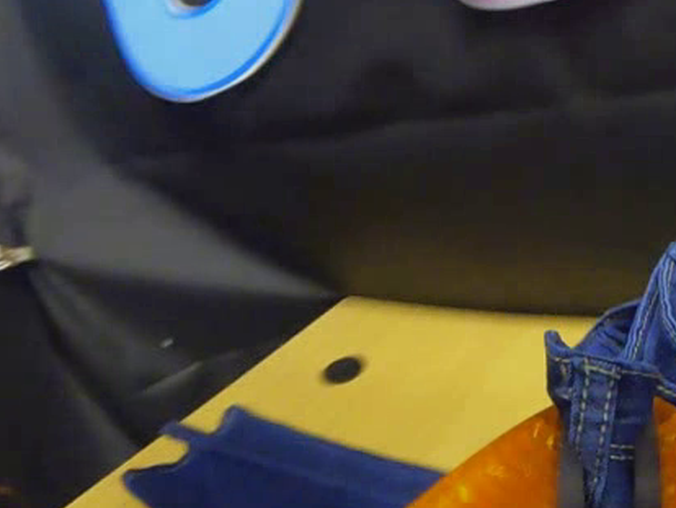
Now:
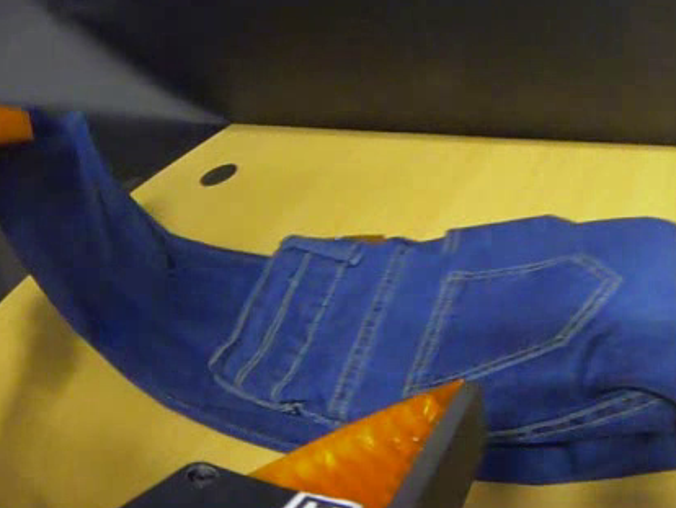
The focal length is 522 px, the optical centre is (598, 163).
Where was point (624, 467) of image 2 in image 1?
out of view
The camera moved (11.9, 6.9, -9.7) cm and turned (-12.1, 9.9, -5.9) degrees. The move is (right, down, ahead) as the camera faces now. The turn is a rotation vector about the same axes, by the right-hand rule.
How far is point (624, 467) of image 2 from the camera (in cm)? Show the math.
Match in image 1: out of view, so can't triangulate
Depth ~ 22.0 cm
